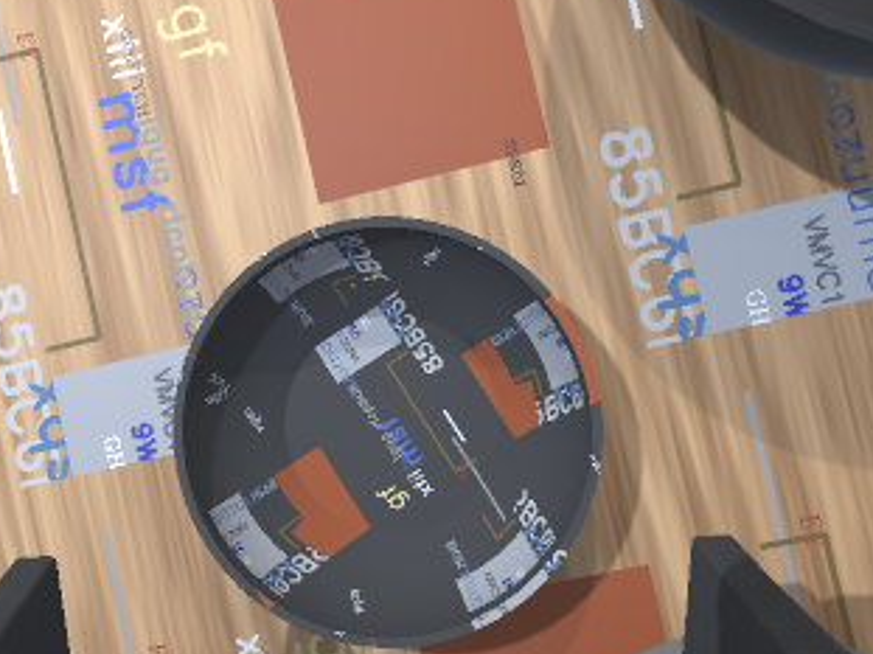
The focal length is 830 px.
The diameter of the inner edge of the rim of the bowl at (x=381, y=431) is 8.2 centimeters.
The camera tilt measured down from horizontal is 87°.
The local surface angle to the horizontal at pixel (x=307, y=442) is 0°.
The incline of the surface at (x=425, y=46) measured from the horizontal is 0°.
